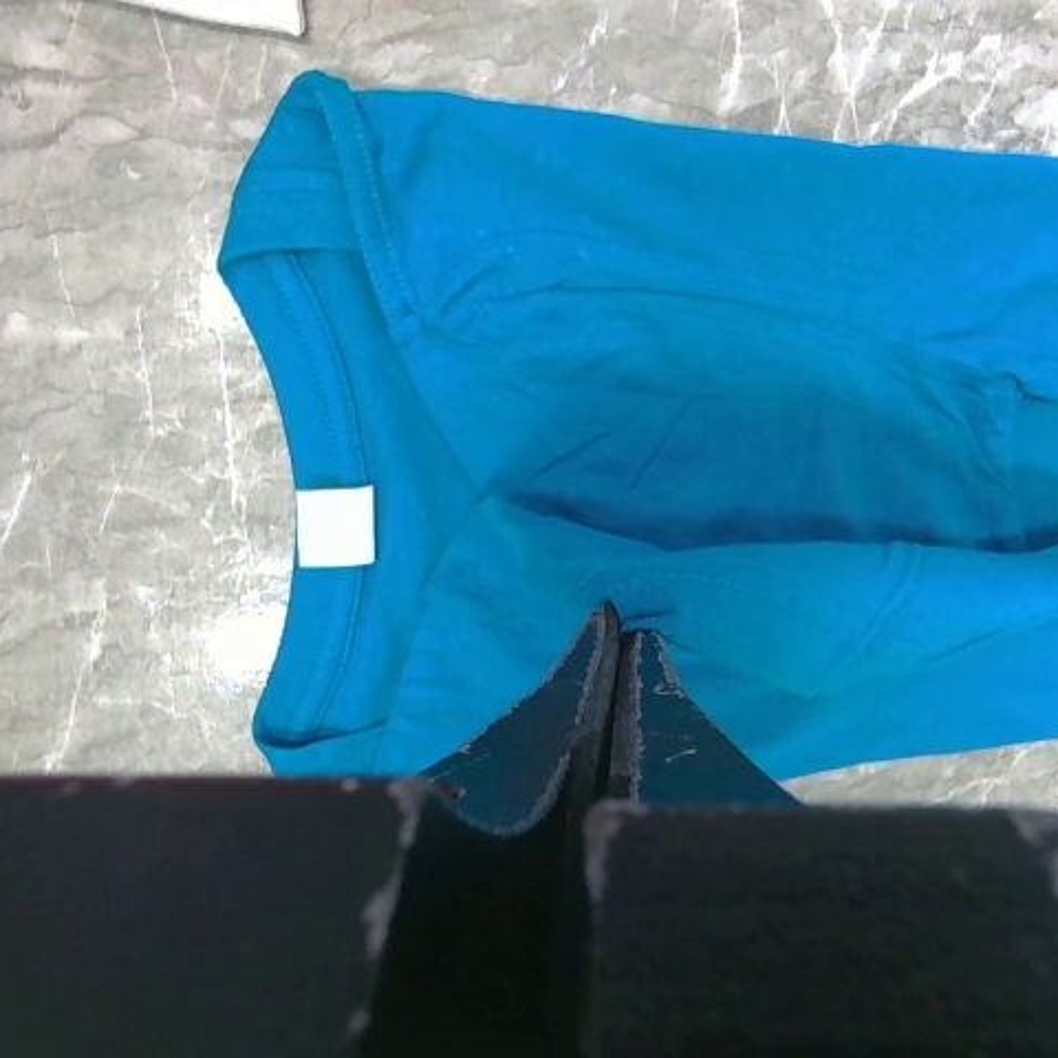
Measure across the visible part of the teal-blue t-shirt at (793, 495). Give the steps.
Real span ~ 22.3 cm
Opposite edges: (791, 774), (797, 140)
Span in the image = sqrt((797 - 791)**2 + (774 - 140)**2) = 634 px
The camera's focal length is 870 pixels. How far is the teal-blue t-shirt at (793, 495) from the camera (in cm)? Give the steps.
Depth = focal length * real span / span in the image = 870 * 22.3 / 634 = 30.6 cm
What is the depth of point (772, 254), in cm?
28.7
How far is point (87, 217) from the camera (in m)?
0.254
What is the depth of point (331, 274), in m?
0.265
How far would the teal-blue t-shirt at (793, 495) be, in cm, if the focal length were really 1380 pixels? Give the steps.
Depth = focal length * real span / span in the image = 1380 * 22.3 / 634 = 48.5 cm
